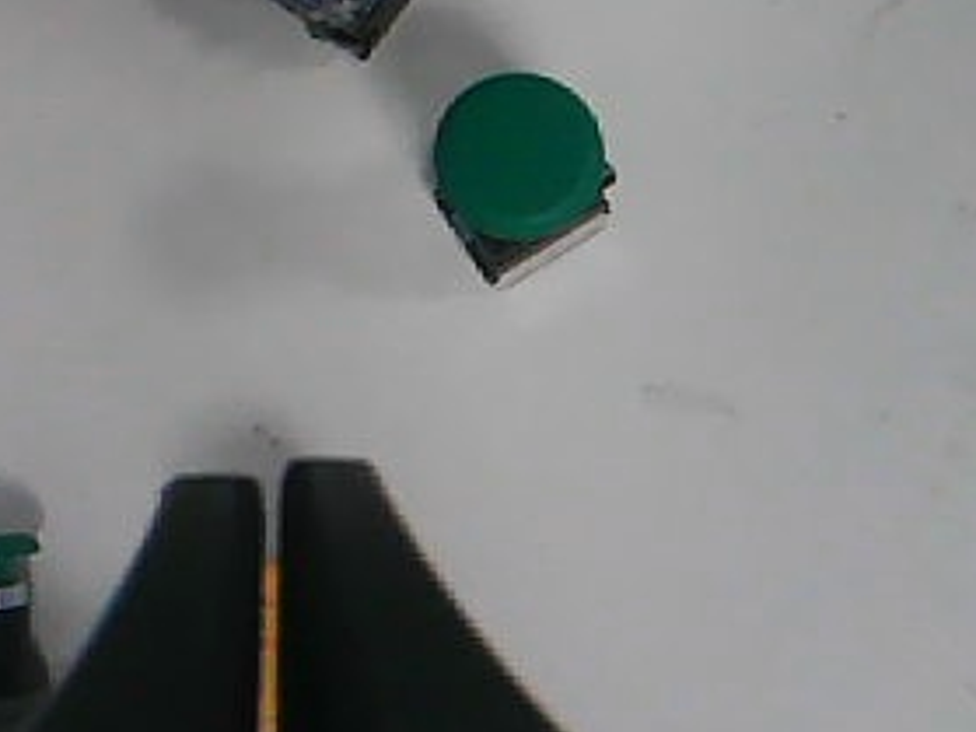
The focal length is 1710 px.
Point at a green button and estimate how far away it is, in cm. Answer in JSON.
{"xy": [519, 169], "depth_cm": 38.5}
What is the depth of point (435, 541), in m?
0.444
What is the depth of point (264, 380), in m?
0.461
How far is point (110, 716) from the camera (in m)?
0.083
